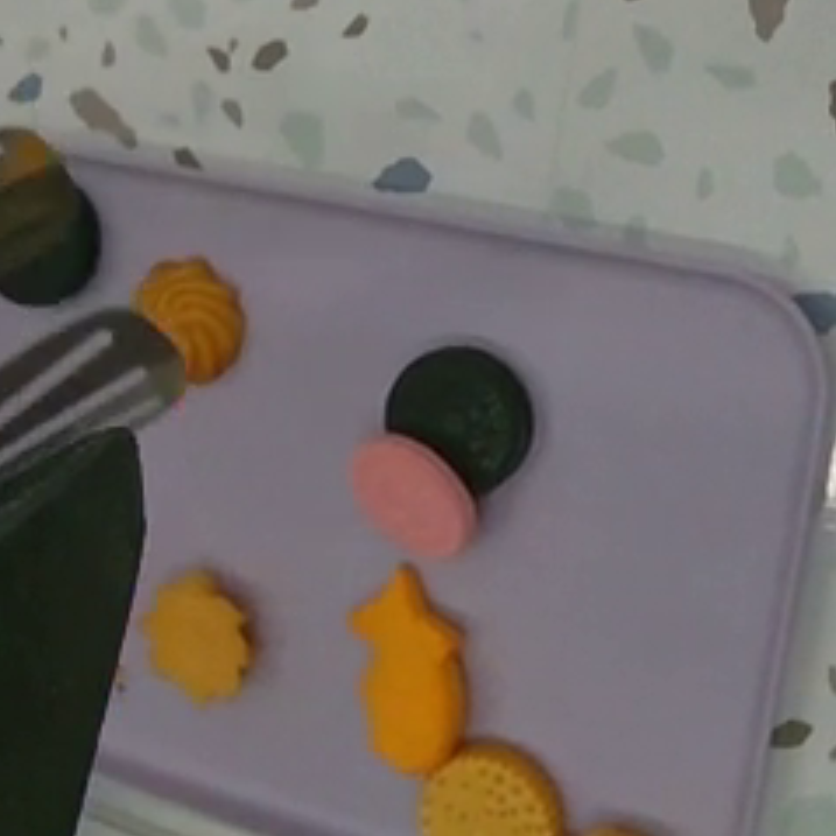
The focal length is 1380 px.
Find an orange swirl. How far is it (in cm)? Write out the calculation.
Pixel: (190, 302)
Edges: (158, 262), (230, 361)
Apparent size = sqrt((230 - 158)**2 + (361 - 262)**2) = 122 px
Real size ~ 4.1 cm
Depth = focal length * real size / apparent size = 1380 * 4.1 / 122 = 46.4 cm
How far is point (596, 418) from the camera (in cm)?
41.5
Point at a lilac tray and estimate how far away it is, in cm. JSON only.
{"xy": [627, 582], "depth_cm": 41.7}
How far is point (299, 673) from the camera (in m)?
0.461
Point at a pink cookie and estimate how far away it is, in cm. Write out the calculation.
Pixel: (407, 487)
Edges: (362, 445), (463, 547)
Apparent size = sqrt((463 - 362)**2 + (547 - 445)**2) = 144 px
Real size ~ 4.4 cm
Depth = focal length * real size / apparent size = 1380 * 4.4 / 144 = 42.2 cm
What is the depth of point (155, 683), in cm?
48.2
